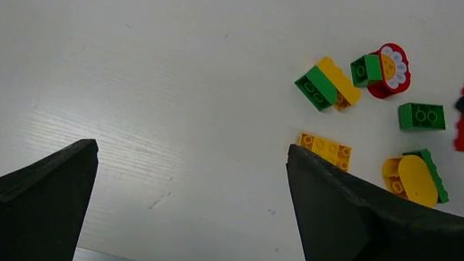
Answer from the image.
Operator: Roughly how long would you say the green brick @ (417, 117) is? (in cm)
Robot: 5.4
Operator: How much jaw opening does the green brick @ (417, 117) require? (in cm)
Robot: 3.2
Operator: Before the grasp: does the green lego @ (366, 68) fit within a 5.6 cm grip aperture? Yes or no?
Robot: Yes
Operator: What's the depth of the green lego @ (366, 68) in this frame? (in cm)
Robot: 41.5
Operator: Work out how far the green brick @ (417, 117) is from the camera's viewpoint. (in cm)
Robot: 43.2
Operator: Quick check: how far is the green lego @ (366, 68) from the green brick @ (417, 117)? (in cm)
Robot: 9.4
